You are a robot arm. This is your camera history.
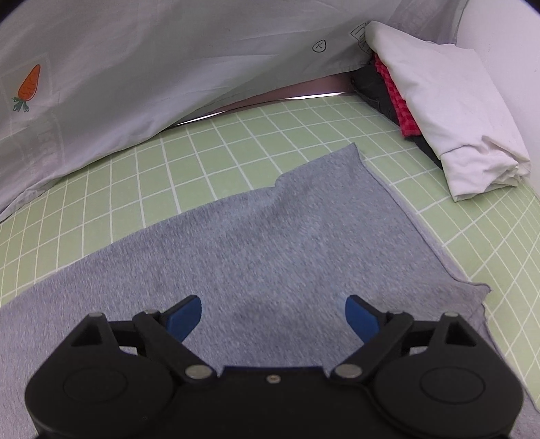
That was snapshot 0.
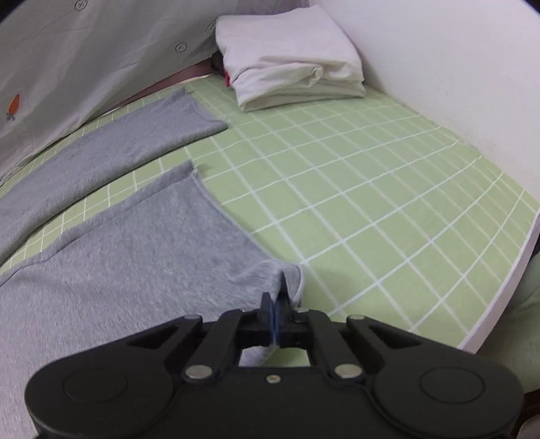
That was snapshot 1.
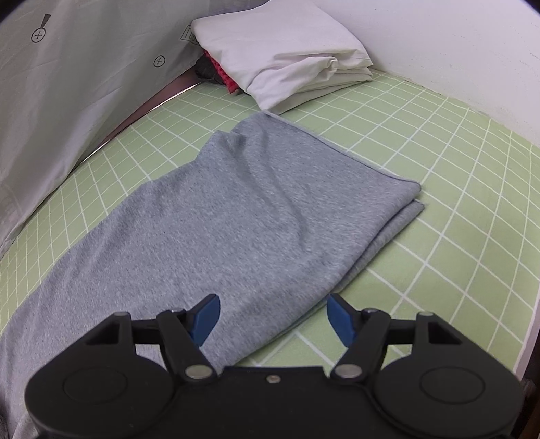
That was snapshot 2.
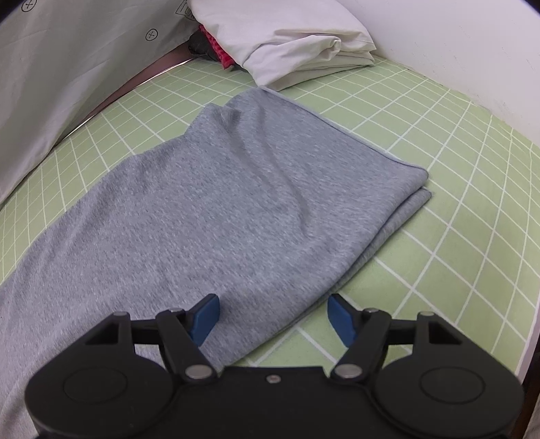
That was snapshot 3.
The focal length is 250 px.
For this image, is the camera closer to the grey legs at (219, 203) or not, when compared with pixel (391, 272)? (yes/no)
No

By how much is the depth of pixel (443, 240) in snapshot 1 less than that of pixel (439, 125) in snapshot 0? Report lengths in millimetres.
55 mm

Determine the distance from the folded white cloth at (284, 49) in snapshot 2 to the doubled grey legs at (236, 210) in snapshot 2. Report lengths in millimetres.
280 mm

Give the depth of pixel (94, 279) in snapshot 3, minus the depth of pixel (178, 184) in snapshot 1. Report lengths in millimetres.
-83 mm

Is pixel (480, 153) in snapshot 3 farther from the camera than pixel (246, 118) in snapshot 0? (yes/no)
No

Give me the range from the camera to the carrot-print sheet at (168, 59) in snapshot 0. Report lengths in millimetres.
258 mm

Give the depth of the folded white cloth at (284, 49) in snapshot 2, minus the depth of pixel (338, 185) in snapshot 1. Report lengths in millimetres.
80 mm

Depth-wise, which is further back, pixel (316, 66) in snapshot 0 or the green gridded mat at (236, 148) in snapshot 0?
Pixel (316, 66) in snapshot 0

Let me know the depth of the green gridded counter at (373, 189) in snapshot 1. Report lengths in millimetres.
254 mm

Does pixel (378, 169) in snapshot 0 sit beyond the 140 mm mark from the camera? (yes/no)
Yes

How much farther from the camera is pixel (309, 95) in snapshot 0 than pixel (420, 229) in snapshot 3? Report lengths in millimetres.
217 mm

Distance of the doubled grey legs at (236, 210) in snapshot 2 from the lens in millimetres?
252 mm

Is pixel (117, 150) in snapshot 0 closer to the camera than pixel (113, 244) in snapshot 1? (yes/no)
No

